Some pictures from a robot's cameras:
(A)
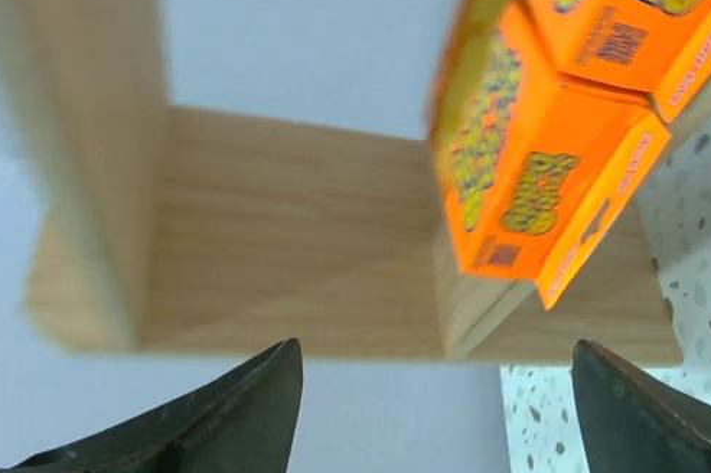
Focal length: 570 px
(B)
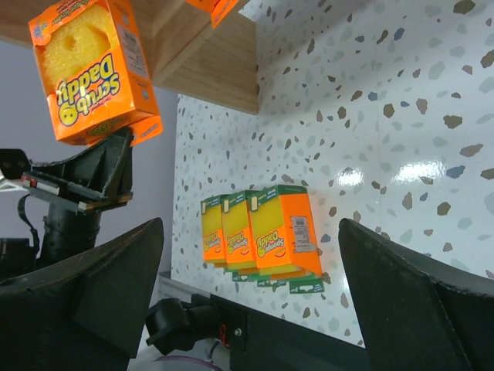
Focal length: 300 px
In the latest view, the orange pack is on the left.
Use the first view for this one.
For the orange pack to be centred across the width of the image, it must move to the left.
